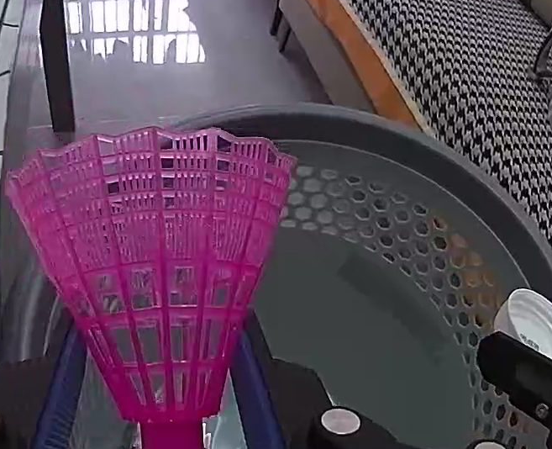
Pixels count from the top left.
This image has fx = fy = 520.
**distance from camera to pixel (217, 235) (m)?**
roughly 0.103m

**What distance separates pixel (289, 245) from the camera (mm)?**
roughly 332mm

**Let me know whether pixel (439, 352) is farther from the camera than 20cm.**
yes

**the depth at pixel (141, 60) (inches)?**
roughly 52.8in

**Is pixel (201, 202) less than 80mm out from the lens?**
no

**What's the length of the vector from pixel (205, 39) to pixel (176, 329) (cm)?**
roughly 147.3cm

